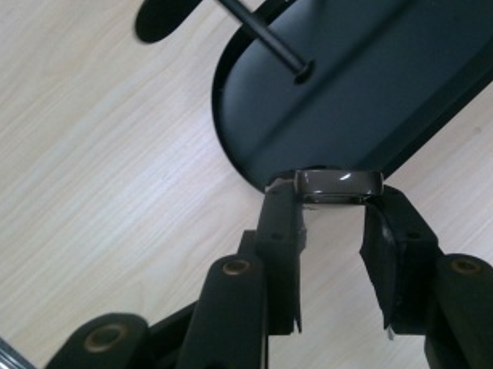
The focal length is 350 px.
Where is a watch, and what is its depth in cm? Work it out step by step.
Pixel: (339, 185)
Edges: (296, 187), (382, 187)
Apparent size = 382 - 296 = 86 px
Real size ≈ 2.4 cm
Distance from the camera = focal length × real size / apparent size = 350 × 2.4 / 86 = 9.8 cm
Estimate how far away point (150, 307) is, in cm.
28.9
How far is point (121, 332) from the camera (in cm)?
5.6
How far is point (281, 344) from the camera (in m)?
0.300
